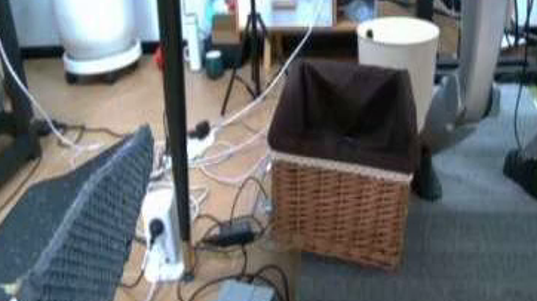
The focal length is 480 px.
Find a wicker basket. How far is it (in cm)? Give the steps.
Pixel: (340, 211)
Opposite edges: (274, 200), (404, 222)
Apparent size = √((404 − 274)² + (222 − 200)²) = 132 px
Physical size ≈ 28.4 cm
Depth = focal length × physical size ÷ apparent size = 480 × 28.4 ÷ 132 = 103.3 cm
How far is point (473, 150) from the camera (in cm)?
146.7
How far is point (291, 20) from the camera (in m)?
2.33
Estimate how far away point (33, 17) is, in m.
2.71
